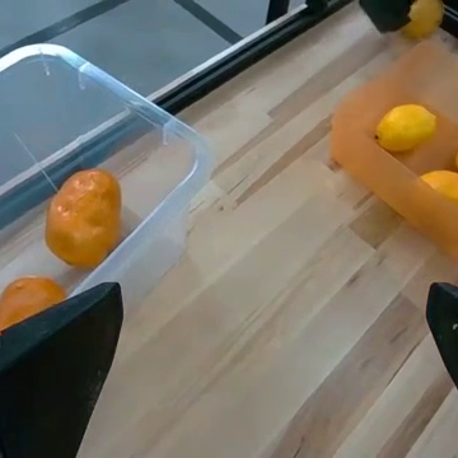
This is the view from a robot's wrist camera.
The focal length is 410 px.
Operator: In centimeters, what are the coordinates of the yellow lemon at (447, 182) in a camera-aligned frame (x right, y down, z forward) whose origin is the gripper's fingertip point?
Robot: (19.7, -6.9, 30.4)
